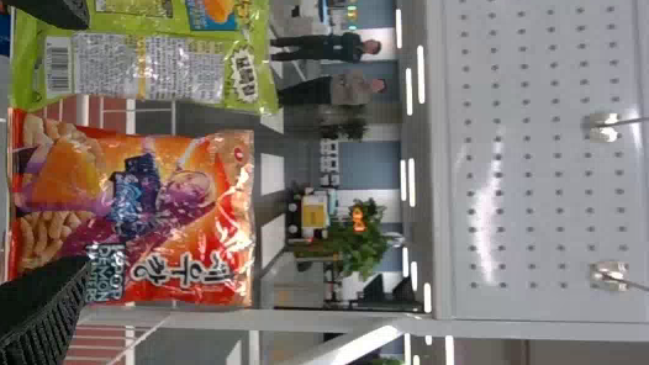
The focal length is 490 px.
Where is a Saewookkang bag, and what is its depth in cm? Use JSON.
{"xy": [154, 207], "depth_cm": 40.9}
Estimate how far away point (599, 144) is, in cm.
39.5
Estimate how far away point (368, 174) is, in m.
7.108
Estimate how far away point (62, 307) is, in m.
0.130
